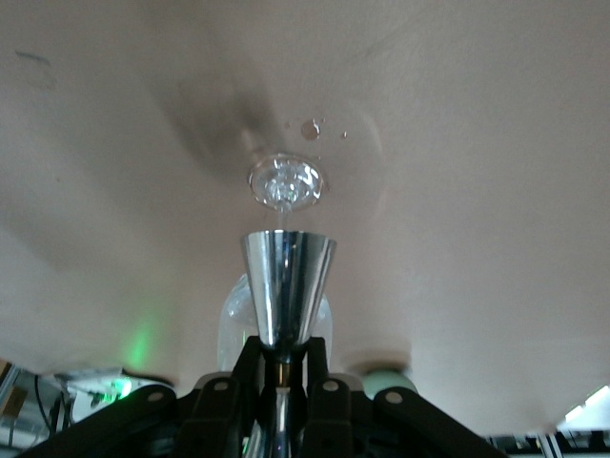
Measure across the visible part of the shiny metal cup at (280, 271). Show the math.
Actual span ≈ 4.4 cm
Opposite edges: (262, 343), (291, 232)
Span in the image = √((291 - 262)² + (343 - 232)²) = 115 px
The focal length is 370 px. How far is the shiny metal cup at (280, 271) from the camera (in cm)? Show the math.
Distance = focal length × actual span / span in the image = 370 × 4.4 / 115 = 14.2 cm
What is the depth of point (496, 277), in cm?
46.3
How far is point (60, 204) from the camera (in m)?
0.364
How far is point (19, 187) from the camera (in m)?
0.346
